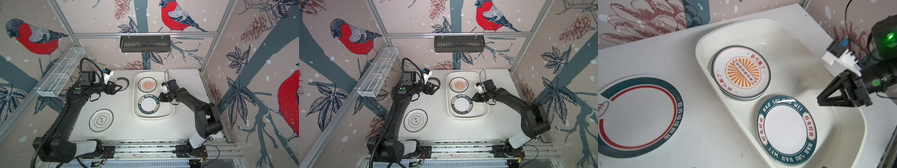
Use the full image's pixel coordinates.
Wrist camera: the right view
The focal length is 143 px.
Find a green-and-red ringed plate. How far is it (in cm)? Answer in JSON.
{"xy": [632, 117], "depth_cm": 31.9}
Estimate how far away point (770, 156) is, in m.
0.35
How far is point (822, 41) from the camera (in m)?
0.69
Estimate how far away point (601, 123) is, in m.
0.30
